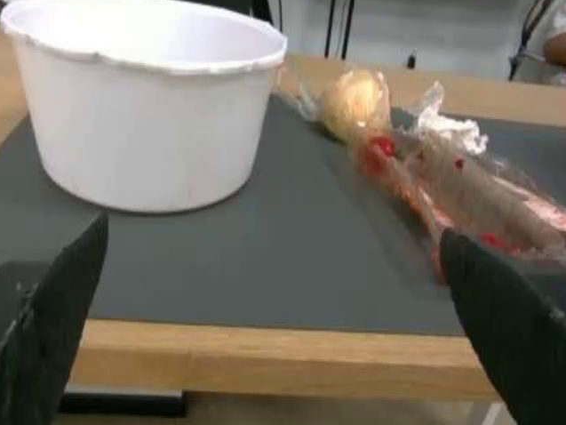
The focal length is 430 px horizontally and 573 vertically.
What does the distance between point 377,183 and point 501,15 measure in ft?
10.92

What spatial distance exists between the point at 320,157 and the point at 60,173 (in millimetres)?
270

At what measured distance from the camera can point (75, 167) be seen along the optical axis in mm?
307

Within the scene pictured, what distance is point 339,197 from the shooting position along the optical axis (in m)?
0.42

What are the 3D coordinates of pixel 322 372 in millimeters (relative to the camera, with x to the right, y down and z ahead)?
(24, 74, 268)

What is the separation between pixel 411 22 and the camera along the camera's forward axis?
10.494 feet

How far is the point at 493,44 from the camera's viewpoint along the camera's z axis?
131.37 inches

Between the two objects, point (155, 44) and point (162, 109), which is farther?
point (155, 44)

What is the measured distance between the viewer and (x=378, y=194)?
440mm

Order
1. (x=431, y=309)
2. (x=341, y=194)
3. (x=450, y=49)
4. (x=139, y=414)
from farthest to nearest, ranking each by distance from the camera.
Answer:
(x=450, y=49)
(x=139, y=414)
(x=341, y=194)
(x=431, y=309)

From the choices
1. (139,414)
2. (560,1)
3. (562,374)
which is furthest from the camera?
(560,1)

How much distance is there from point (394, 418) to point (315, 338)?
44.36 inches

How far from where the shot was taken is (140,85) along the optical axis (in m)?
0.28

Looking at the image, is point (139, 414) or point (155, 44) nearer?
point (155, 44)

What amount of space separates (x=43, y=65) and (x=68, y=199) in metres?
0.08

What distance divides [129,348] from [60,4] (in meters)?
0.29

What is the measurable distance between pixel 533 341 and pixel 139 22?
449mm

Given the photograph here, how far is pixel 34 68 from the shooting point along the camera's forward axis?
282 mm

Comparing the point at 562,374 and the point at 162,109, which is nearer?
the point at 562,374

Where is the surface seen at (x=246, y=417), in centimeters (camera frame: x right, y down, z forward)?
(-10.1, 42.6, 117.8)

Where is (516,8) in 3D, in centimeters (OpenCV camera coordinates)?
(163.4, -107.3, 326.8)

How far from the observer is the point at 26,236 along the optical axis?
28.3cm

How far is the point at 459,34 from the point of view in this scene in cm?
328.0
